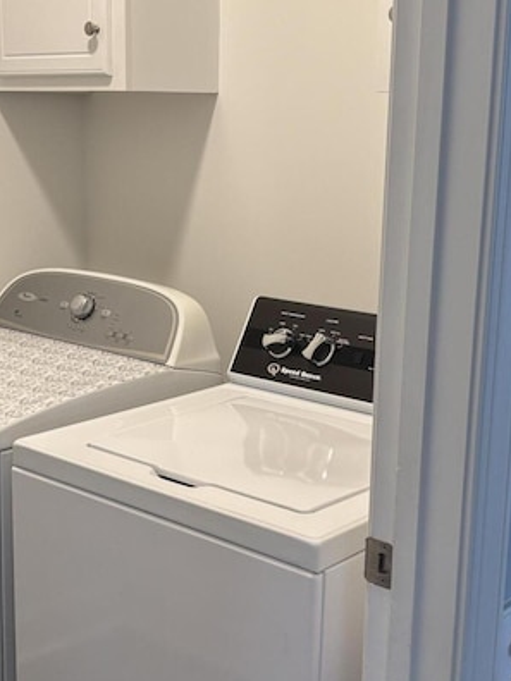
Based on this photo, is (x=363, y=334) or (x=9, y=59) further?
(x=9, y=59)

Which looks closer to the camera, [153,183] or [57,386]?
[57,386]

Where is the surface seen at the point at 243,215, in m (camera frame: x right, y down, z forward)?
(-0.03, -0.28, 2.56)

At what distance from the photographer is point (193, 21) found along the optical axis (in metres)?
2.45

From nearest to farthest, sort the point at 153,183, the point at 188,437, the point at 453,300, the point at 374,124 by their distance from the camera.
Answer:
the point at 453,300, the point at 188,437, the point at 374,124, the point at 153,183

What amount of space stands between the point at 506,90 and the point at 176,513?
2.56 feet

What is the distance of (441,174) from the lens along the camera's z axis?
3.72 ft

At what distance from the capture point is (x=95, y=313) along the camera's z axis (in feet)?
7.97

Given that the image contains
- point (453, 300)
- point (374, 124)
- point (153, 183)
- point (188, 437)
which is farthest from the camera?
point (153, 183)

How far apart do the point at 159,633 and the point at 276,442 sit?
39cm

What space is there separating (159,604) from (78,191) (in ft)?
4.77

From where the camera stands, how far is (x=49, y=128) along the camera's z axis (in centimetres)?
273

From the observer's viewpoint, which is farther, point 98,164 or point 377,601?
point 98,164

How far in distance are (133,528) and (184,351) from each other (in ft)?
2.15

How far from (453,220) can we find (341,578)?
0.55 m

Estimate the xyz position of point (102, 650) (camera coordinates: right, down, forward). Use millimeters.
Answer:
(-239, 485, 1744)

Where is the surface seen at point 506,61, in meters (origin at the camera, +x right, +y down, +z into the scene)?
(0.23, -0.26, 1.08)

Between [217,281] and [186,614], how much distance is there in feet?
3.84

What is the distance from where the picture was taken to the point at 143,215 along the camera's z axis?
2.75 meters

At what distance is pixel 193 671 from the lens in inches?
63.5

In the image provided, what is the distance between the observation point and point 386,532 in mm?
1243

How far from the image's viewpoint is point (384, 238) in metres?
1.21

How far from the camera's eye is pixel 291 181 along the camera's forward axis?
2.46 m
